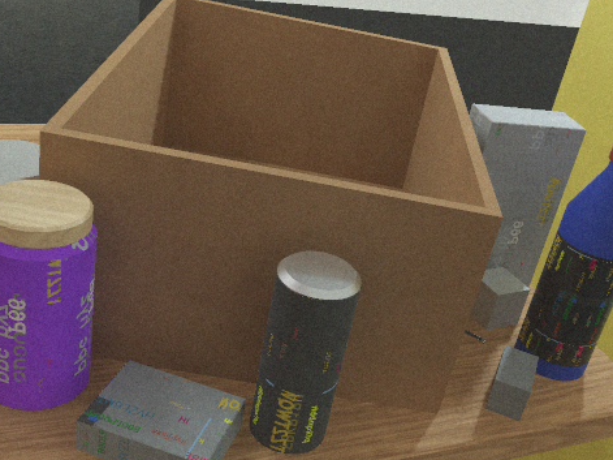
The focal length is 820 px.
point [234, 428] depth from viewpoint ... 0.541 meters
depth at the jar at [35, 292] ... 0.492 meters
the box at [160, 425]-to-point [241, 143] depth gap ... 0.423 meters
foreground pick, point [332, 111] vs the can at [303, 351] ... the can at [303, 351]
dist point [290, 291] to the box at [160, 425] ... 0.123 meters
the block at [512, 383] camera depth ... 0.609 meters
